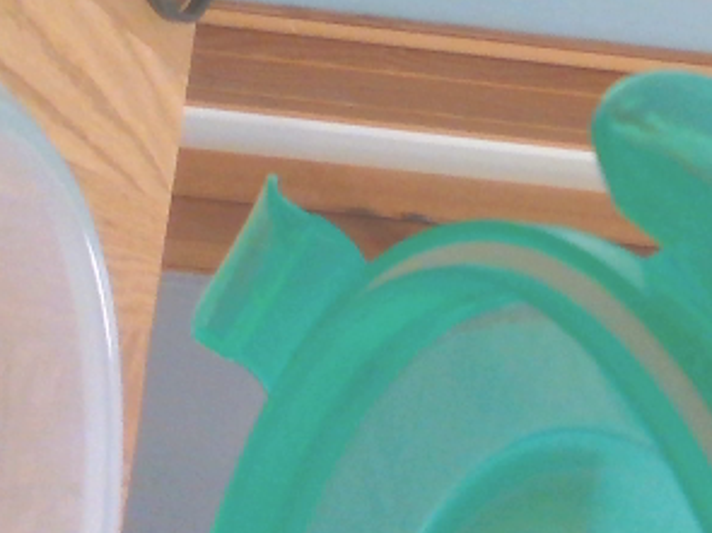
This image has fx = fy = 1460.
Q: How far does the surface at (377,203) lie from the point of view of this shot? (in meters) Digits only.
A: 1.962
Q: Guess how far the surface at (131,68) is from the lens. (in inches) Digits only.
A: 19.4
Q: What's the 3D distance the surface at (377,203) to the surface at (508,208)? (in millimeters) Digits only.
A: 175
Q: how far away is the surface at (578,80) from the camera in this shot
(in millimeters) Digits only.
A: 1689
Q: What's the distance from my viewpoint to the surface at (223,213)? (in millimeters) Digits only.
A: 2022
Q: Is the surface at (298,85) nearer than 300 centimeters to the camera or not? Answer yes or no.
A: yes
